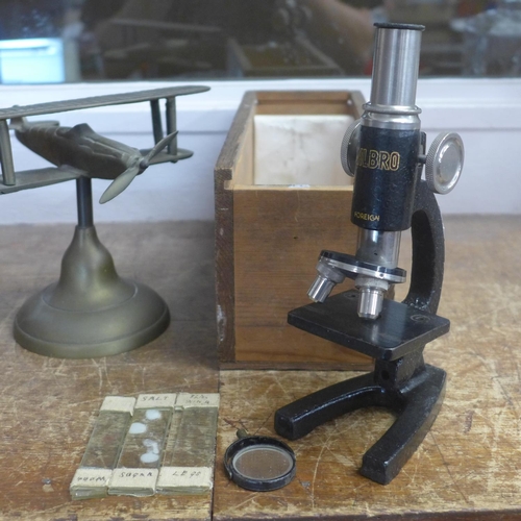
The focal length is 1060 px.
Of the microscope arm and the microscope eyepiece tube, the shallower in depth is the microscope eyepiece tube.
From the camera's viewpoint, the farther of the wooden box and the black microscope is the wooden box.
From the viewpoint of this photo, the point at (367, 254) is 0.480 meters away.
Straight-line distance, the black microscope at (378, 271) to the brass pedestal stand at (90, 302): 0.189 meters.
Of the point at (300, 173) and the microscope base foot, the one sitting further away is the point at (300, 173).
